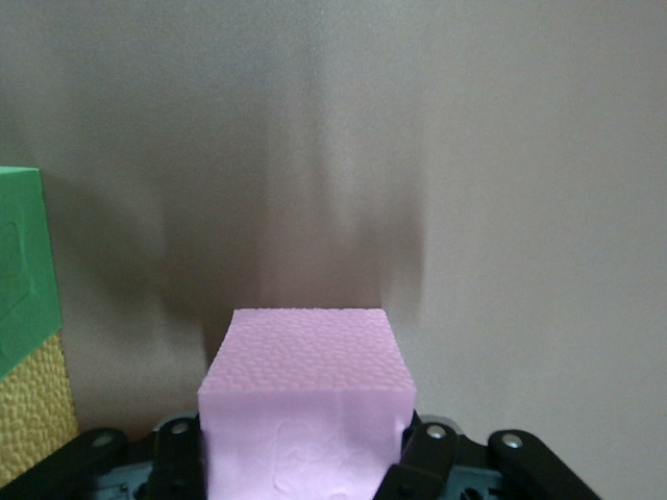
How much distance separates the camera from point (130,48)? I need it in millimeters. 130 mm from the camera.
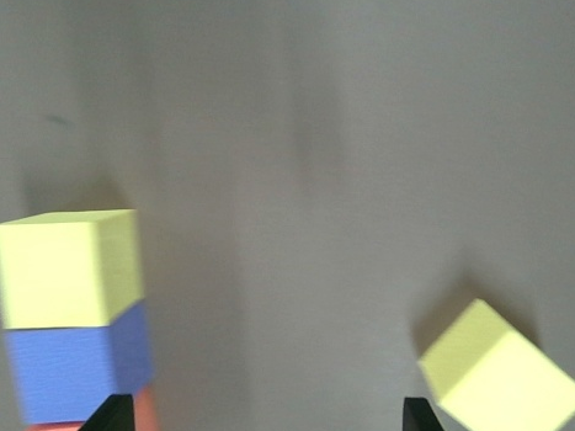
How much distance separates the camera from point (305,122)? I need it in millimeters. 310 mm from the camera.
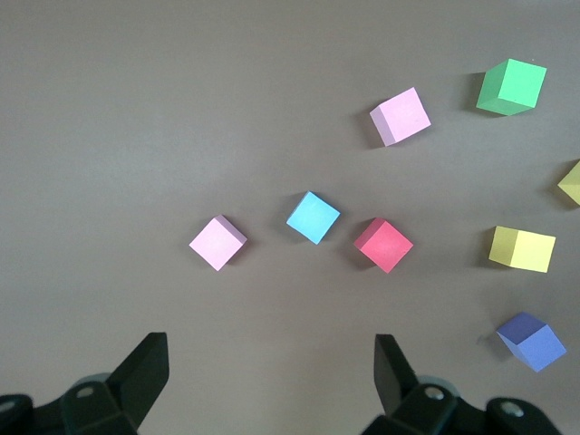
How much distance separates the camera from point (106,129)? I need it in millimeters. 591 mm from the camera.
